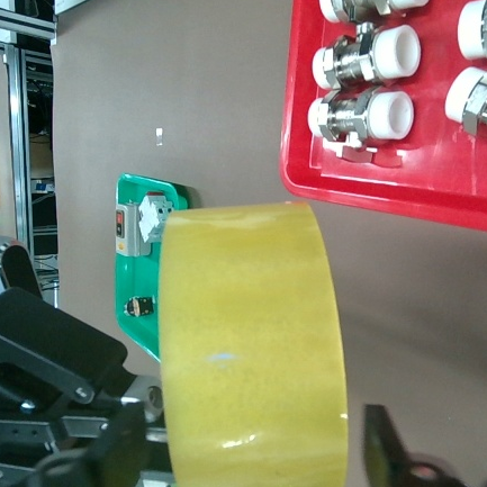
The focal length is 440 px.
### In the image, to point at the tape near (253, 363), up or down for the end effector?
up

